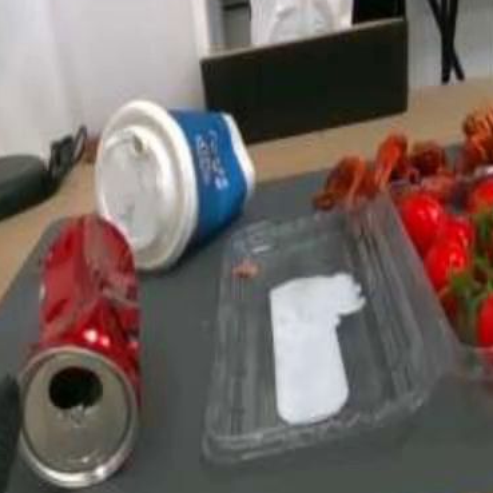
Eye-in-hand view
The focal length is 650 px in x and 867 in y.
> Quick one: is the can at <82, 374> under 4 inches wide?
Yep
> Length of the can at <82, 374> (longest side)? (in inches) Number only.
5.3
